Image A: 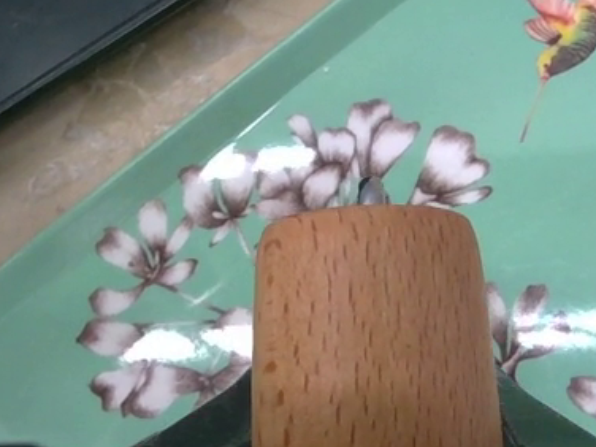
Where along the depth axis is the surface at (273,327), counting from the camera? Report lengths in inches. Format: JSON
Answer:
{"value_in": 3.2}
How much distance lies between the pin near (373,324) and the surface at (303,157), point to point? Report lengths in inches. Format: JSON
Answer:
{"value_in": 8.2}
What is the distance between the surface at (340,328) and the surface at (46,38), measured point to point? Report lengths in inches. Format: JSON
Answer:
{"value_in": 11.2}
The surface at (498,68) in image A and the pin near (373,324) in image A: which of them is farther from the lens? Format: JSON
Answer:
{"value": "surface at (498,68) in image A"}
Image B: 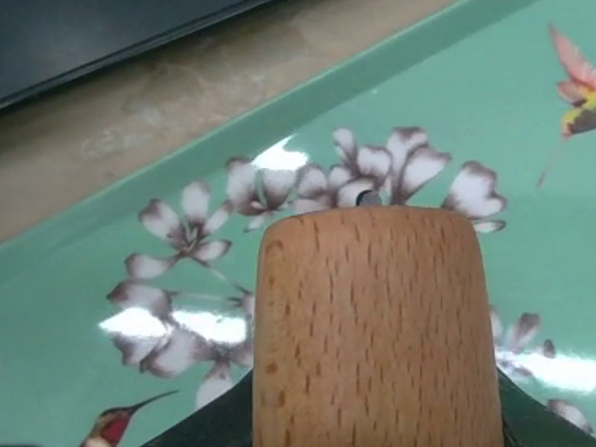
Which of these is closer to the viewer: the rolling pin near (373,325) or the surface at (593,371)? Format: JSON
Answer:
{"value": "rolling pin near (373,325)"}
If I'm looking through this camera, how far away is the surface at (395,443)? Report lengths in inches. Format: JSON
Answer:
{"value_in": 2.8}
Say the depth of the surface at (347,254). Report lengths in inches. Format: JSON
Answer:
{"value_in": 3.1}
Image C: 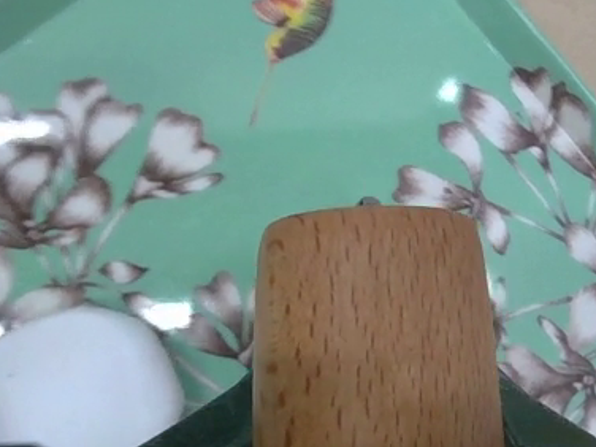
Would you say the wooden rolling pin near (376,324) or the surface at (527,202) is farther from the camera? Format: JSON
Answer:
{"value": "surface at (527,202)"}
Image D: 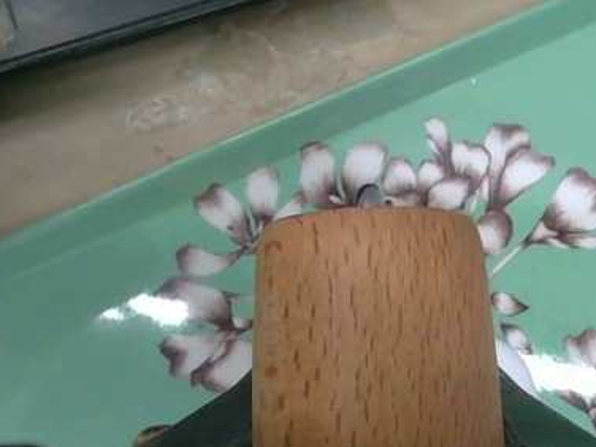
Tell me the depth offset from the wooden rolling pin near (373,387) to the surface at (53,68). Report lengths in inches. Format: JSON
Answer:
{"value_in": 8.1}
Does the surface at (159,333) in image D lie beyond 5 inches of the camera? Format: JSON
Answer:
{"value": true}
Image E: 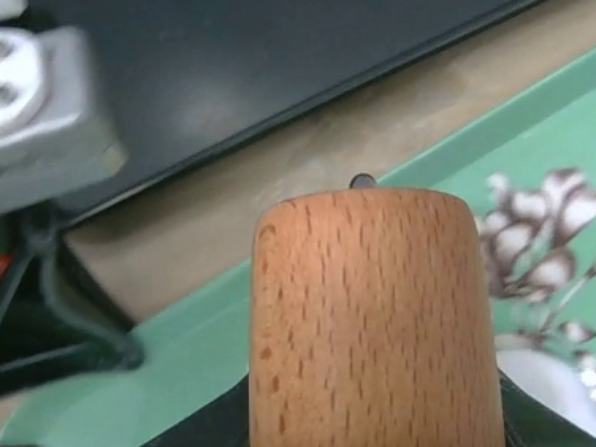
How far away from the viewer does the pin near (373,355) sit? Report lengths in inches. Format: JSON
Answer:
{"value_in": 3.3}
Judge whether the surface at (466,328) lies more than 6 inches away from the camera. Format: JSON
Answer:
{"value": false}
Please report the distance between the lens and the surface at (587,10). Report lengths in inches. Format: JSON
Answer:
{"value_in": 12.1}
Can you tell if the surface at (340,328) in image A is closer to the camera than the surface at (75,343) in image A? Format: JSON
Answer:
{"value": true}
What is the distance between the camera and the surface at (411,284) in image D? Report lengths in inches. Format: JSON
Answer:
{"value_in": 3.3}
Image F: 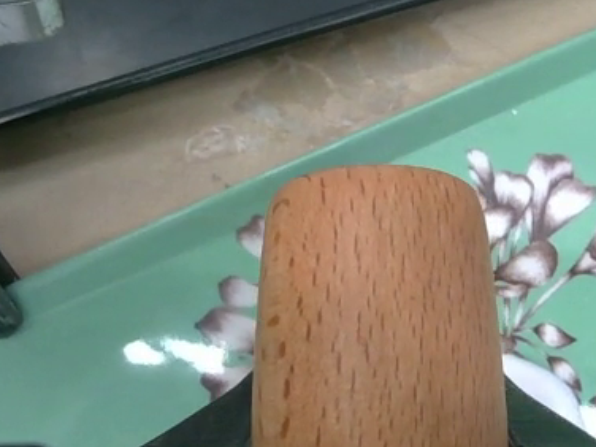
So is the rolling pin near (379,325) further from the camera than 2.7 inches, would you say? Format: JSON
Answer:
{"value": true}
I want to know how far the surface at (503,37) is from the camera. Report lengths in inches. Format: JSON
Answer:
{"value_in": 11.0}
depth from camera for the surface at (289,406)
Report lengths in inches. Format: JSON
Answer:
{"value_in": 3.4}
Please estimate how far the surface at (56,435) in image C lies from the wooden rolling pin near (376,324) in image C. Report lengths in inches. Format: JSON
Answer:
{"value_in": 7.8}
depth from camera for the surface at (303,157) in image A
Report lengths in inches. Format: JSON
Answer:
{"value_in": 11.1}
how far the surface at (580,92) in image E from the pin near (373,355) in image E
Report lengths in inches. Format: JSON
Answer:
{"value_in": 10.1}
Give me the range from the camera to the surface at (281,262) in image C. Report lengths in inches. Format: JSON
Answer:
{"value_in": 3.3}
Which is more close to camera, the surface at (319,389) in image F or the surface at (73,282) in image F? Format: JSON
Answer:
{"value": "surface at (319,389) in image F"}
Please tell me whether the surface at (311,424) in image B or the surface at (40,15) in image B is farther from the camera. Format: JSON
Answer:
{"value": "surface at (40,15) in image B"}
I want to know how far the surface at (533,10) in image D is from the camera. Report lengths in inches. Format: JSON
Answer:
{"value_in": 10.4}
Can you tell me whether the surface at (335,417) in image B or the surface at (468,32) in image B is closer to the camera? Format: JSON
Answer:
{"value": "surface at (335,417) in image B"}
